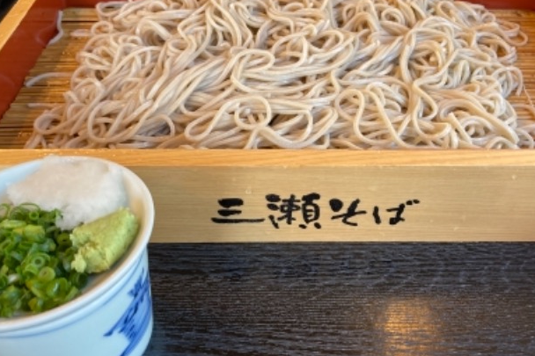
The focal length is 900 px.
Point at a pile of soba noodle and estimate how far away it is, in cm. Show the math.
Pixel: (295, 72)
Endpoints: (73, 76), (516, 69)
Apparent size = √((516 - 73)² + (76 - 69)²) = 443 px
Physical size ≈ 20.8 cm
Depth = focal length × physical size / apparent size = 900 × 20.8 / 443 = 42.3 cm
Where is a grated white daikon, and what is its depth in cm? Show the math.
Pixel: (72, 189)
Endpoints: (8, 187), (125, 191)
Apparent size = √((125 - 8)² + (191 - 187)²) = 117 px
Physical size ≈ 4.0 cm
Depth = focal length × physical size / apparent size = 900 × 4.0 / 117 = 30.8 cm
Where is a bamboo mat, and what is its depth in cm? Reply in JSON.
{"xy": [534, 65], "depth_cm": 44.8}
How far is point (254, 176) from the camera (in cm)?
34.1
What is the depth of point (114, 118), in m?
0.405
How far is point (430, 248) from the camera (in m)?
0.364
